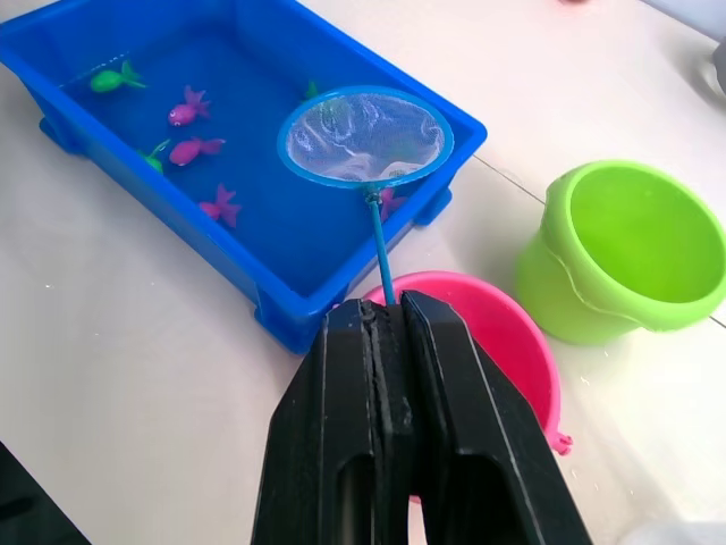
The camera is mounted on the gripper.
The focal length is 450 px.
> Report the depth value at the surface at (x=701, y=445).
0.317 metres
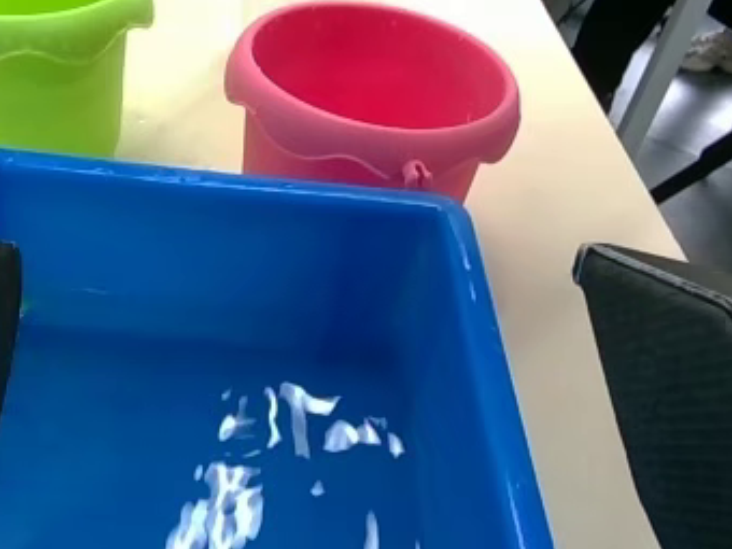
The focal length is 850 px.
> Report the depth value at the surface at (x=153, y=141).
0.405 metres
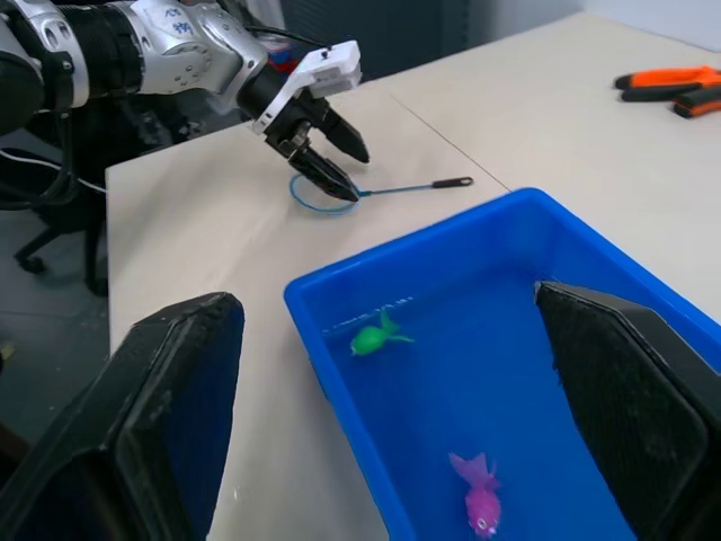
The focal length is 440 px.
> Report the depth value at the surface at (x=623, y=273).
0.263 metres
